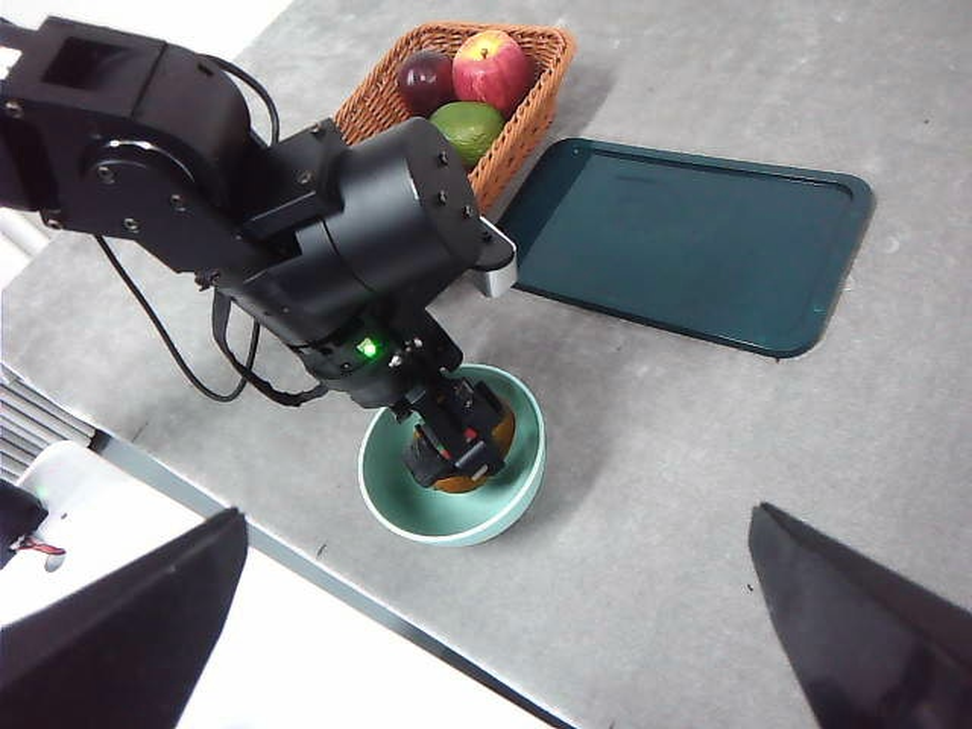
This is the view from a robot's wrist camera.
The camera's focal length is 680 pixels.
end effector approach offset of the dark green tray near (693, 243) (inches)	16.0
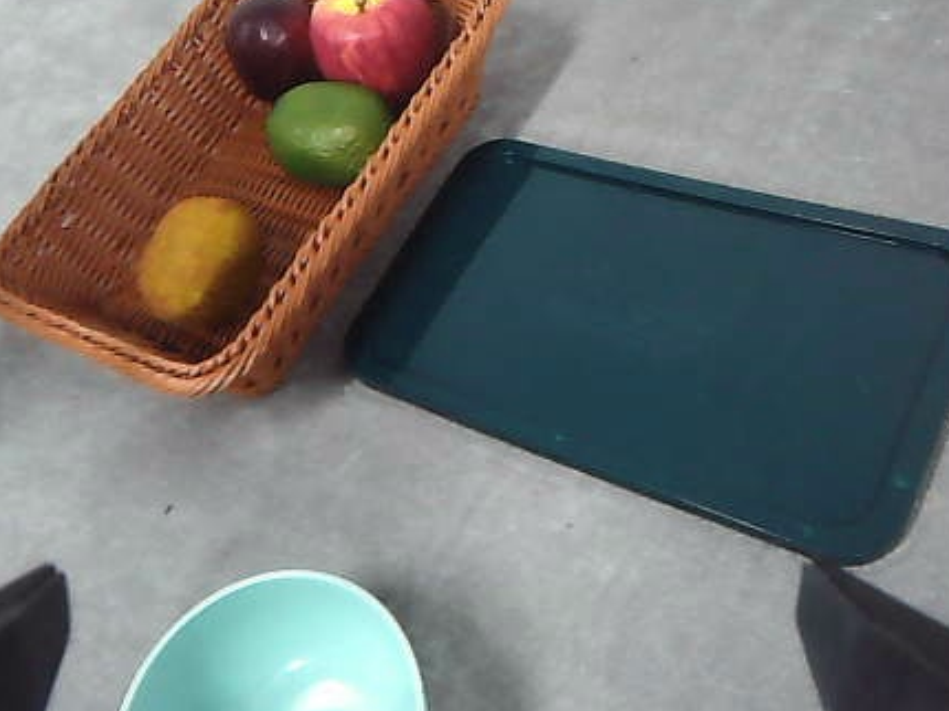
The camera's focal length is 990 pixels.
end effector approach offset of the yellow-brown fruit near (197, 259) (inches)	14.9
